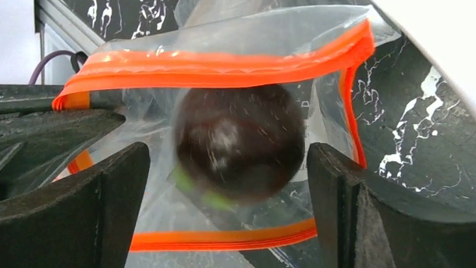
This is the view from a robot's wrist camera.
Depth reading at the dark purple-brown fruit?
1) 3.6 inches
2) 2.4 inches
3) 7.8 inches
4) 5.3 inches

4

